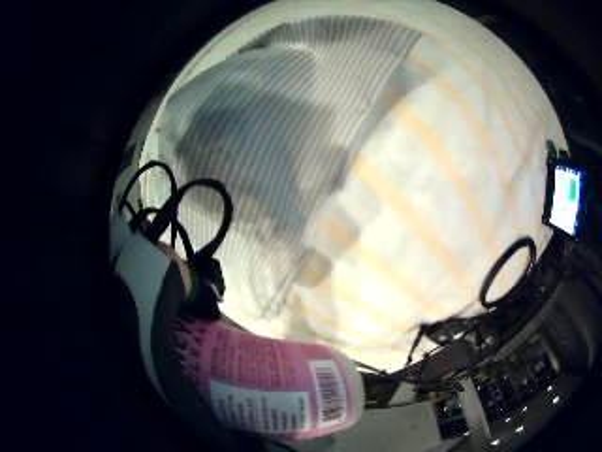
1. I'm trying to figure out how much farther back the surface at (x=431, y=309) is than the surface at (x=465, y=211). Any idea, in millimeters? Roughly is fine. Number only.
48
2. Nearer to camera: the surface at (x=420, y=272), or the surface at (x=463, y=202)?
surface at (x=463, y=202)
3. what is distance between the surface at (x=471, y=208) and the surface at (x=465, y=211)
I need it in millimeters. Roughly is fine. Number only.
9
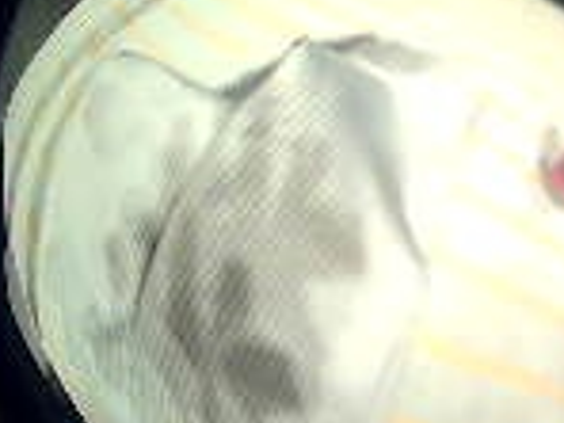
4. Nearer to camera: the surface at (x=436, y=261), or the surface at (x=417, y=382)?
surface at (x=417, y=382)
5. what is distance between the surface at (x=535, y=276) and the surface at (x=512, y=291)
I need it in millimeters. Roughly is fine. Number only.
28
